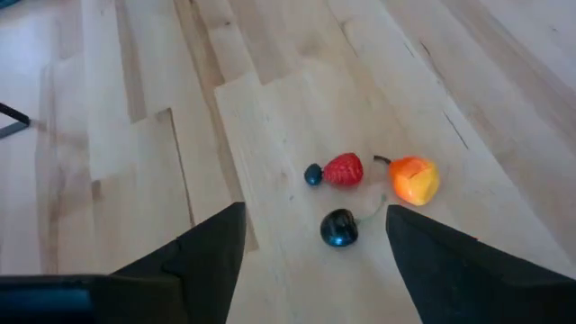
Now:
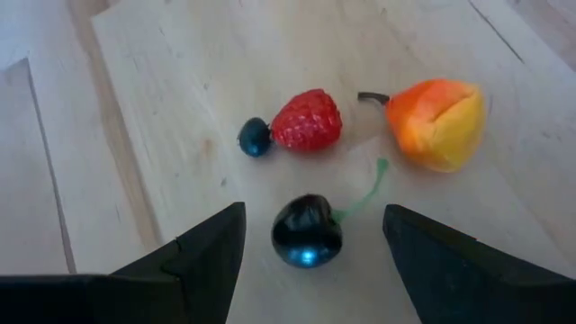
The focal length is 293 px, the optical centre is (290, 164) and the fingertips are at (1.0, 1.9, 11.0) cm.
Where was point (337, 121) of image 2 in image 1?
[360, 172]
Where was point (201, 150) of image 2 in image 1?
[278, 178]
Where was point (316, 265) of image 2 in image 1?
[343, 245]
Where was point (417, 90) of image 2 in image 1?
[403, 161]
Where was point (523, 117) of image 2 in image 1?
[465, 180]
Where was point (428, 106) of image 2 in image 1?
[408, 170]
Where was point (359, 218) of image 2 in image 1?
[368, 224]
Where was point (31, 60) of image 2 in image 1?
[173, 110]
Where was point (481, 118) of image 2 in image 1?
[434, 180]
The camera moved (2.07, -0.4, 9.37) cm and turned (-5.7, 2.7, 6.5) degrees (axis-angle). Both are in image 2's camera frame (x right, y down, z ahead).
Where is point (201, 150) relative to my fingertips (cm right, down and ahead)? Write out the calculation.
Same point in image 1: (278, 178)
Lens distortion: small
Without the rotation = (278, 178) rotated by (5.7, -2.7, -6.5) degrees = (264, 151)
Parallax in x = 264 - 201 = 63 px
Pixels from centre = 264 - 290 = -26 px
Depth = (focal length × move right - pixels from centre × move ahead) / parallax = (293 × 2.07 - (-26) × 9.37) / 63 = (606.51 - (-243.62)) / 63 = 850.13 / 63 = 13.5 cm
Right of the camera = (x - centre x) × depth / focal length = (201 - 290) × 13.5 / 293 = -4.1 cm
Down from the camera = (y - centre y) × depth / focal length = (150 - 164) × 13.5 / 293 = -0.6 cm
Offset = (right, down, depth) - fingertips = (-4.1, -0.6, 13.5) - (1.0, 1.9, 11.0) = (-5.1, -2.5, 2.5) cm
Between the fingers? no
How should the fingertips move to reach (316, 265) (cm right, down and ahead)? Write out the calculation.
Same point in image 1: (343, 245)
Lens distortion: small
Without the rotation = (343, 245) rotated by (5.7, -2.7, -6.5) degrees = (335, 208)
Parallax in y = 208 - 265 = -57 px
Pixels from centre = 208 - 164 = 44 px
Depth = (focal length × move down - pixels from centre × move ahead) / parallax = (293 × (-0.4) - 44 × 9.37) / (-57) = (-117.2 - 412.28) / (-57) = -529.48 / (-57) = 9.3 cm
Right of the camera = (x - centre x) × depth / focal length = (316 - 290) × 9.3 / 293 = 0.8 cm
Down from the camera = (y - centre y) × depth / focal length = (265 - 164) × 9.3 / 293 = 3.2 cm
Offset = (right, down, depth) - fingertips = (0.8, 3.2, 9.3) - (1.0, 1.9, 11.0) = (-0.2, 1.3, -1.7) cm
Between the fingers? yes
